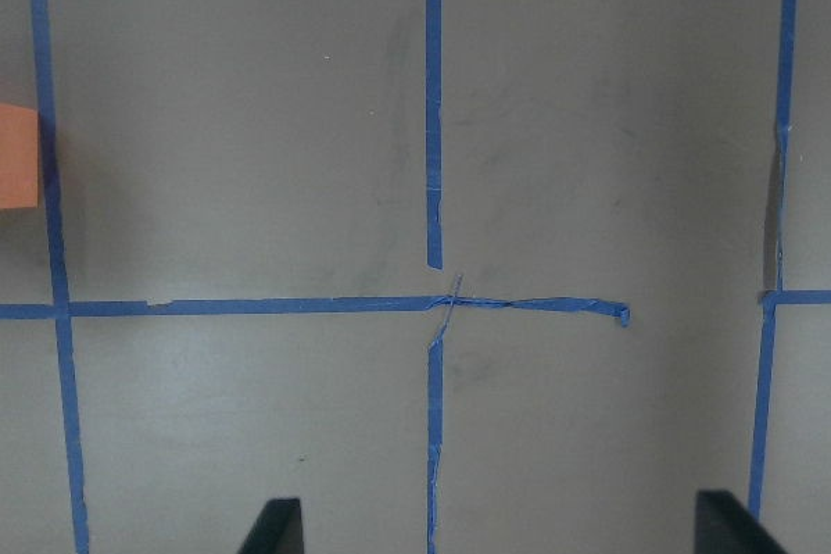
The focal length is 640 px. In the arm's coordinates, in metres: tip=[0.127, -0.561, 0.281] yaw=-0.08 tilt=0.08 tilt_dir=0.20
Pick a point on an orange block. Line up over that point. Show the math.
Orange block: pixel (17, 121)
Going straight down, the gripper lands at: (434, 329)
Error right in the picture ≈ -0.247 m
Error up in the picture ≈ 0.138 m
Picture right, in the arm's axes = (cos(yaw), sin(yaw)) = (cos(-0.08), sin(-0.08)) = (0.997, -0.080)
Picture up, in the arm's axes = (-sin(yaw), cos(yaw)) = (0.080, 0.997)
Move = error right * picture right + error up * picture up = -0.247 * (0.997, -0.080) + 0.138 * (0.080, 0.997) = (-0.235, 0.157) m
New position = tip + move = (0.127, -0.561) + (-0.235, 0.157) = (-0.108, -0.404) m
Length of the move = sqrt((-0.235)^2 + 0.157^2) = 0.283 m
Lined up before moving (within 0.02 m)? 0.283 >= 0.02, so no
